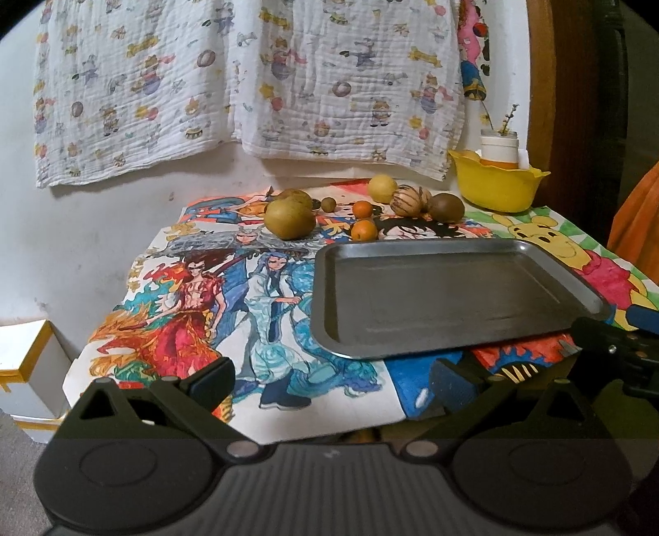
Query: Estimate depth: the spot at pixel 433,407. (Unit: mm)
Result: Roughly 177 millimeters
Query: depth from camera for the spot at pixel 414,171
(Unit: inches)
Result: Roughly 24.4 inches
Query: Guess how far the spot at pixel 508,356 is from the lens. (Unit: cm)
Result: Roughly 21.2 centimeters
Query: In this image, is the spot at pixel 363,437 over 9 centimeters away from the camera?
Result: Yep
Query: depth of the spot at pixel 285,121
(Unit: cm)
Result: Roughly 48.3 centimeters
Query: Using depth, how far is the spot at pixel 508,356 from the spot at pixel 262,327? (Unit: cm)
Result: Roughly 21.0 centimeters
